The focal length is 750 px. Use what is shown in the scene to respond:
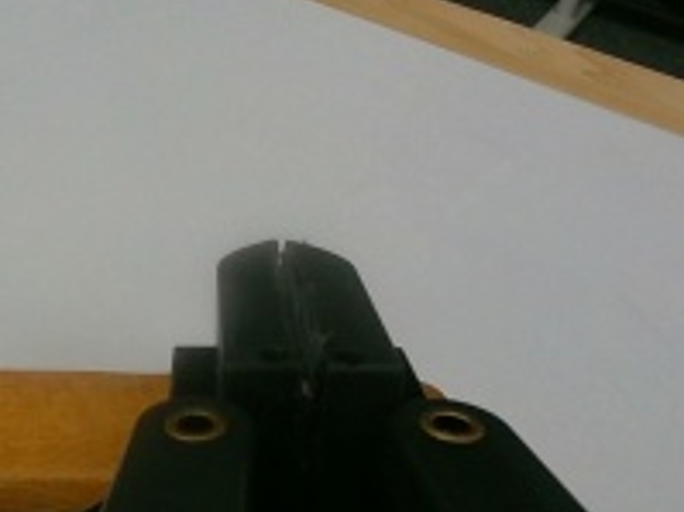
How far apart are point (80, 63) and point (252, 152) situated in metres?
0.11

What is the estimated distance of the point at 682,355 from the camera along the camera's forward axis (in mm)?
295

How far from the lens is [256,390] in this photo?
7.9cm

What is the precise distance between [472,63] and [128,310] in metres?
0.24

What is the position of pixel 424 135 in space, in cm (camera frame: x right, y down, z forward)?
(3.7, -5.6, 36.4)

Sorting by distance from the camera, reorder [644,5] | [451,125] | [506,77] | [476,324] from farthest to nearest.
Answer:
[644,5] > [506,77] > [451,125] > [476,324]

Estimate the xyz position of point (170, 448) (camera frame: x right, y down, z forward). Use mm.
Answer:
(-16, 18, 67)

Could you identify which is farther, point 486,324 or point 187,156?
point 187,156

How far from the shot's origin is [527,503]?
2.52 inches

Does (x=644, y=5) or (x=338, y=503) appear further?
(x=644, y=5)

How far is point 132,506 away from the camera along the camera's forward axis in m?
0.06

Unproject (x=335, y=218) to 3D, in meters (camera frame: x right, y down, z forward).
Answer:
(-0.004, -0.016, 0.316)

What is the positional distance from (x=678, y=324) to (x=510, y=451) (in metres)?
0.26

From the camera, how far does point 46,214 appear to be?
0.29 metres

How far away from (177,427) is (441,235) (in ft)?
0.84

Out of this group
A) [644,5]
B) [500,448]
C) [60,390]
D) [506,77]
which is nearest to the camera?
[500,448]

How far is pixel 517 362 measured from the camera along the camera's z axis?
280 mm

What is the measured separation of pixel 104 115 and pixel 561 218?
208 mm

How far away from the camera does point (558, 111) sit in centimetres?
39.4

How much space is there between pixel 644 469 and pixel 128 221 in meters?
0.20

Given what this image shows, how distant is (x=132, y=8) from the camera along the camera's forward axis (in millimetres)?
410

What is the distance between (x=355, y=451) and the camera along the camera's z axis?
8.0 centimetres

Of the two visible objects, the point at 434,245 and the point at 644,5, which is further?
the point at 644,5
